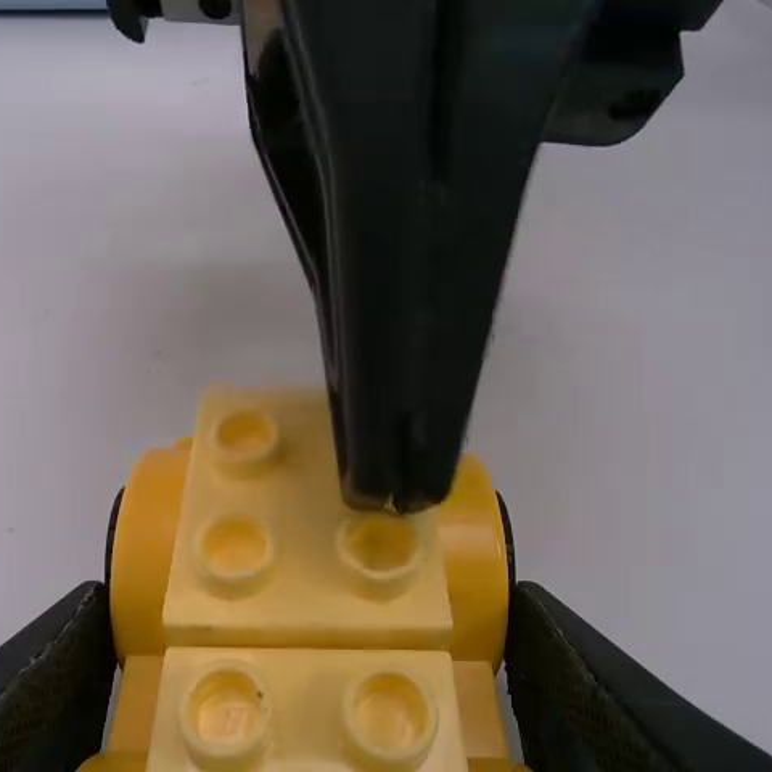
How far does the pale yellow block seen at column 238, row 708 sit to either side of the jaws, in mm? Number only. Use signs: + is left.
7
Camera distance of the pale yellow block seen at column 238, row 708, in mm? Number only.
64
